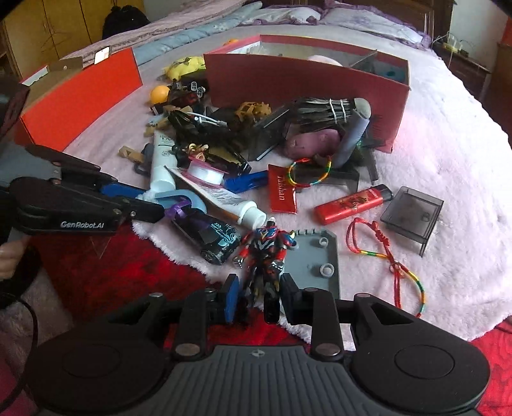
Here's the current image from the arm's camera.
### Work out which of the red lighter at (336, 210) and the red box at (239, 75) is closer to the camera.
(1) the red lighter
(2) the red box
(1)

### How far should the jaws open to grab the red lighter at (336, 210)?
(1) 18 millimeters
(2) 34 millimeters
(1)

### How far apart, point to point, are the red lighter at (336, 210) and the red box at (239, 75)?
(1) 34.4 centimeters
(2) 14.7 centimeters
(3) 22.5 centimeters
(3)

